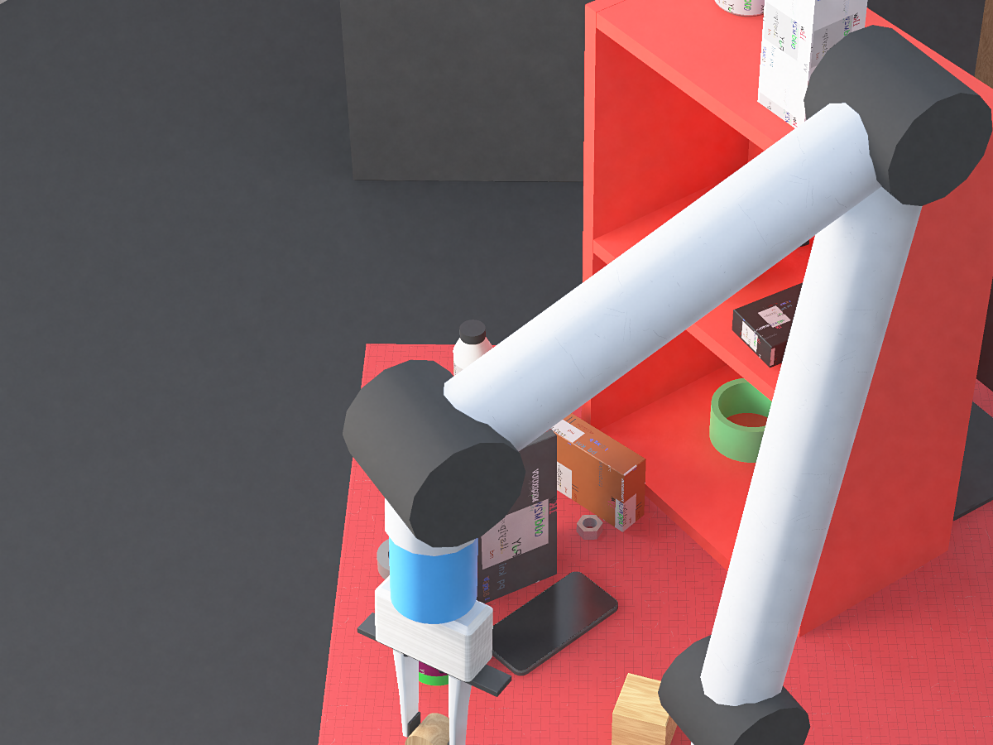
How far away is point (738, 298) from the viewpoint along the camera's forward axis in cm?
238.9

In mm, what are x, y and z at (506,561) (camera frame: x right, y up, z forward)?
(11, -204, 2461)

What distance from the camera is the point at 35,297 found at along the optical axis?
413.2 cm

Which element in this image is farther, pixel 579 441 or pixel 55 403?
pixel 55 403

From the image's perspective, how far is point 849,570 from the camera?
7.964 ft

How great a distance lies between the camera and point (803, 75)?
2077 mm

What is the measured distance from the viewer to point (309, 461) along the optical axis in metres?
3.80

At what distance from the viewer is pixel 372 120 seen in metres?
4.28

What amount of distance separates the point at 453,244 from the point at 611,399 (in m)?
1.61

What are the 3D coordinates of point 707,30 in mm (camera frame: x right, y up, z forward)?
(207, 336, 2247)

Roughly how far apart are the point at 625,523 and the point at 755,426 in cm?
21.7

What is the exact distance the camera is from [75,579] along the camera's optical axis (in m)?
3.61

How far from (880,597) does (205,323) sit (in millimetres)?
1871

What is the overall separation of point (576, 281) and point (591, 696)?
5.977ft

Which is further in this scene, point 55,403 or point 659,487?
point 55,403

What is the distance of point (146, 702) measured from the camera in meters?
3.42

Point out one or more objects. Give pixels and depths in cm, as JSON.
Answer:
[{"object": "nut", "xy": [589, 522], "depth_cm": 256.7}, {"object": "block", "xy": [640, 714], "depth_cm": 229.5}]

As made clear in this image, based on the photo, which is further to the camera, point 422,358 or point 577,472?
point 422,358
